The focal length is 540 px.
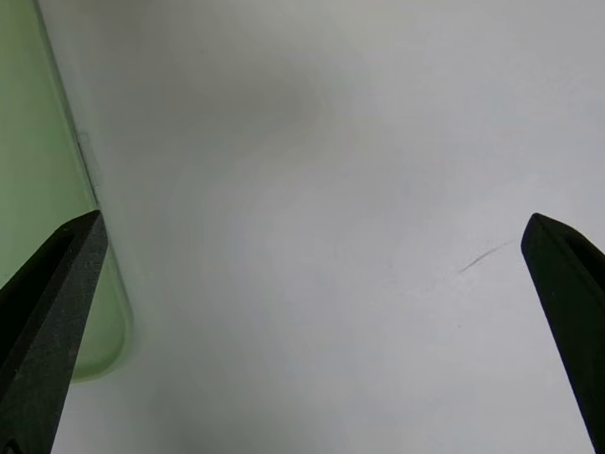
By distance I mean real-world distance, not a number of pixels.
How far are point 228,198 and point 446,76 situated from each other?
0.427ft

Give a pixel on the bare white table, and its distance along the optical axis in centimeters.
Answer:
[353,119], 29.2 centimeters

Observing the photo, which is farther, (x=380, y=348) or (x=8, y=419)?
(x=380, y=348)

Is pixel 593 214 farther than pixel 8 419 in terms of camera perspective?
Yes

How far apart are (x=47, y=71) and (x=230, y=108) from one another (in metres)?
0.103

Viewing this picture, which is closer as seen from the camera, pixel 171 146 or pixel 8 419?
pixel 8 419

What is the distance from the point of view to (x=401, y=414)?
1.047 ft

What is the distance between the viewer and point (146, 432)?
332mm

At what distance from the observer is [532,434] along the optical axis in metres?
0.316

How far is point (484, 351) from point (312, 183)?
135 mm

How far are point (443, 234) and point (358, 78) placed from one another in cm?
9.4

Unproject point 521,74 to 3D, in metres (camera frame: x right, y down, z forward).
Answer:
(0.109, -0.076, 0.283)

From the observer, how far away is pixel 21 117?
0.300 metres

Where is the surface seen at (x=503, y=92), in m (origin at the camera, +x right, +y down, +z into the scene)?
(0.101, -0.068, 0.285)

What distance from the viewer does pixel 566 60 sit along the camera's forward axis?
281 mm

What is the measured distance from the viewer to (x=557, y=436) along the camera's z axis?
1.035 feet

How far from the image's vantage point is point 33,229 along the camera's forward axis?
0.312 meters

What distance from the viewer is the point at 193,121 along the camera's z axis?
0.296 metres
